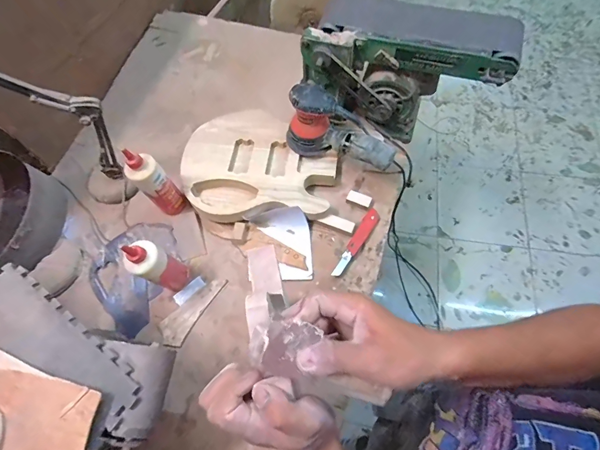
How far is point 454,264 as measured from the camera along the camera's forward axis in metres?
1.477

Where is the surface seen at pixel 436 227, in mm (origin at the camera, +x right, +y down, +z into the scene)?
(627, 10, 1543)

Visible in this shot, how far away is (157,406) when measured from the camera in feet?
1.536

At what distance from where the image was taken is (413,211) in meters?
1.565

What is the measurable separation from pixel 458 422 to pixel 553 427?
0.115 meters

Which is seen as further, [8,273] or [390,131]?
[390,131]

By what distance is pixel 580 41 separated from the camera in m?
1.922

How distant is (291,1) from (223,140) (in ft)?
1.698

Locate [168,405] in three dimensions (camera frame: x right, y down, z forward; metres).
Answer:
(-0.262, 0.359, 0.670)

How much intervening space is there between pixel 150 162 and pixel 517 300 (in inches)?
57.89

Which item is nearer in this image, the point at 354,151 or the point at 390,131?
the point at 354,151

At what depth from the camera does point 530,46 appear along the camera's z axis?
6.216ft

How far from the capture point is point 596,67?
5.852ft

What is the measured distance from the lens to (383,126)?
888 mm

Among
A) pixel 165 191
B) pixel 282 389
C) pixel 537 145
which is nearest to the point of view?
pixel 282 389

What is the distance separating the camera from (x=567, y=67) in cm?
182.3

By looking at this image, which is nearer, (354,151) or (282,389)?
(282,389)

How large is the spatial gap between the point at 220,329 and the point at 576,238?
5.200 ft

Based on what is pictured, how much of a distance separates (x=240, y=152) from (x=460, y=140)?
1.299 meters

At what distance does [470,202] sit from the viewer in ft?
5.132

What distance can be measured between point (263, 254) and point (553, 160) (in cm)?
161.0

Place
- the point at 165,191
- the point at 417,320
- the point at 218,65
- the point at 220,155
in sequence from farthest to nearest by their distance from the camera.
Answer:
the point at 417,320 → the point at 218,65 → the point at 220,155 → the point at 165,191

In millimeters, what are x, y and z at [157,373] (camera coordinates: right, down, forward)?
(-203, 211, 478)
